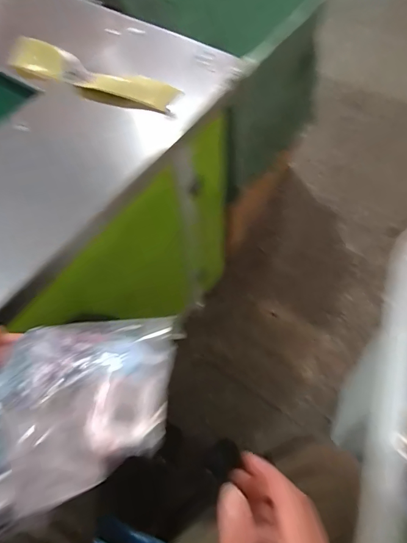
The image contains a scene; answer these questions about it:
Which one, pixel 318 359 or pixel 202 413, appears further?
pixel 318 359

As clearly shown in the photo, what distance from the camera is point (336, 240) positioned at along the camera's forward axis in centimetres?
125.2

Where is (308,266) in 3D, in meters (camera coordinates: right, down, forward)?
(0.334, -0.032, 1.261)

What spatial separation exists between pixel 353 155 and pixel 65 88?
1.227 metres

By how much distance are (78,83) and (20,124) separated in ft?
0.390

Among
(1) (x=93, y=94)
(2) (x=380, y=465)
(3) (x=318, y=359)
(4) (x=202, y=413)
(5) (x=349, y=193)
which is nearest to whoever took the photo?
(2) (x=380, y=465)

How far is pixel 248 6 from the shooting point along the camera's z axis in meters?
1.098

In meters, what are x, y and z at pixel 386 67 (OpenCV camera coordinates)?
(0.900, -1.017, 1.871)

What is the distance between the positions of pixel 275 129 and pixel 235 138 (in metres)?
0.153

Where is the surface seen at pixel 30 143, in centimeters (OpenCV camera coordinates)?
(-25.5, -19.7, 58.3)

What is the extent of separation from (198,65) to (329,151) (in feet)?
3.215

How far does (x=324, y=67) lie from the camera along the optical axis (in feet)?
6.034

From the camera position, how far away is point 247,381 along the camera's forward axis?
3.577 feet

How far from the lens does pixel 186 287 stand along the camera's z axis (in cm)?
100.8

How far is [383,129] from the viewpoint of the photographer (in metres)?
1.629

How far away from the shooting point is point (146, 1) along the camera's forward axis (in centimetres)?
116.9

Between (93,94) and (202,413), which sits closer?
(93,94)

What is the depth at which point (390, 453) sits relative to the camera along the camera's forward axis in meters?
0.414

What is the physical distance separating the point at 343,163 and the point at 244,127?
0.763m

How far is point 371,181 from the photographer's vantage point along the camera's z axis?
4.894 ft

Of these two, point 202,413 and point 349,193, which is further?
point 349,193

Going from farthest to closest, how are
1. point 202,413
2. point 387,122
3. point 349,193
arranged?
point 387,122, point 349,193, point 202,413

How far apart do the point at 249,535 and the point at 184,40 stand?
716mm
